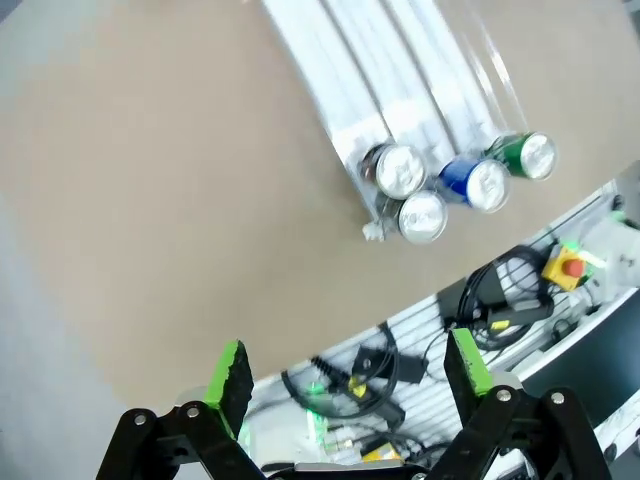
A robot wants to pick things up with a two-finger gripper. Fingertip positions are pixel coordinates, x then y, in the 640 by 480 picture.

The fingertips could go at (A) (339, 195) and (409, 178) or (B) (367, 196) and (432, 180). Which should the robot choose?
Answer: B

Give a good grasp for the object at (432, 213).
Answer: [[369, 198], [442, 192]]

